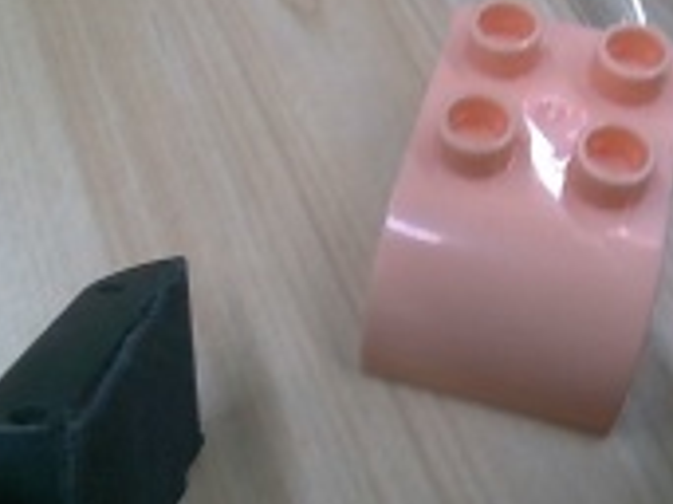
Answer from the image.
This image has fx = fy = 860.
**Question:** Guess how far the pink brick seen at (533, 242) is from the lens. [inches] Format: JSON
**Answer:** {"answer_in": 3.7}

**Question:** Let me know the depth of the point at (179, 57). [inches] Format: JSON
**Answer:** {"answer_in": 5.4}

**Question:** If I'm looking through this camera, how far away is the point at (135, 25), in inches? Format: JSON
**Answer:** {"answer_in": 5.5}

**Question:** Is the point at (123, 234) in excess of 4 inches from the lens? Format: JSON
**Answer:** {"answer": true}

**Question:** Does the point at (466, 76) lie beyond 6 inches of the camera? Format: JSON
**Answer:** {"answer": false}

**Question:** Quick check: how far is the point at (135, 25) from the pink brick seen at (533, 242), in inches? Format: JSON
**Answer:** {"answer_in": 3.1}

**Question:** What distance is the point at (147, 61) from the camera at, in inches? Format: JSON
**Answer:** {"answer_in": 5.4}

